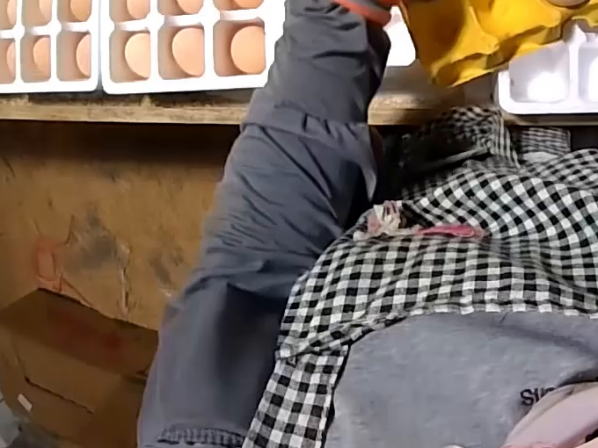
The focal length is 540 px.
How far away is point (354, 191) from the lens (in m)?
0.351

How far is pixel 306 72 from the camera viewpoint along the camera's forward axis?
11.60 inches

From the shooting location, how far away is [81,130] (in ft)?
4.810

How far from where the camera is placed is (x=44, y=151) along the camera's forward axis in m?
1.536

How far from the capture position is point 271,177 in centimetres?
30.3

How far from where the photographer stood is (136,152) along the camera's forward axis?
144.2cm

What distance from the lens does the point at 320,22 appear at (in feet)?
0.928

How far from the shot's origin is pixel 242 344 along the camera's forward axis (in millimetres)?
263

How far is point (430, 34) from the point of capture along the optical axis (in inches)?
15.38
